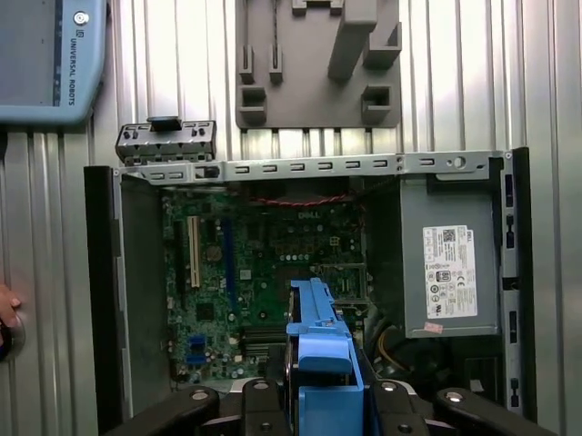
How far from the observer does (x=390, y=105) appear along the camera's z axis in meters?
0.413

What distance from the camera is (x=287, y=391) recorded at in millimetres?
118

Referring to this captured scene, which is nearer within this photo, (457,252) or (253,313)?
(457,252)

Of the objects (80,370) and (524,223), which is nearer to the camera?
(524,223)

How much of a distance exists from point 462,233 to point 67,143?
1.544ft

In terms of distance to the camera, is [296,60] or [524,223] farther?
[296,60]

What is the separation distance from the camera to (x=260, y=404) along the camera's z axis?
0.097 m

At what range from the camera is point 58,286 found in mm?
464

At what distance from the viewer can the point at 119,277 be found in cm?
29.3

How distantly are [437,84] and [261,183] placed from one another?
0.295 m

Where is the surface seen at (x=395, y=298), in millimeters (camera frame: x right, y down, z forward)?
(95, 69, 329)

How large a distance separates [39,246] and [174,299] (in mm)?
193

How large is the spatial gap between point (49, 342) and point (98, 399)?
240 mm

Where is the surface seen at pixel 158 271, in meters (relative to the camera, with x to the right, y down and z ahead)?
(-0.152, 0.056, 0.412)

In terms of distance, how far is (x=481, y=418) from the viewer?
95 millimetres

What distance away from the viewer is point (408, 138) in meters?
0.454

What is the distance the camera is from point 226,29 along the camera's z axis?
1.491ft
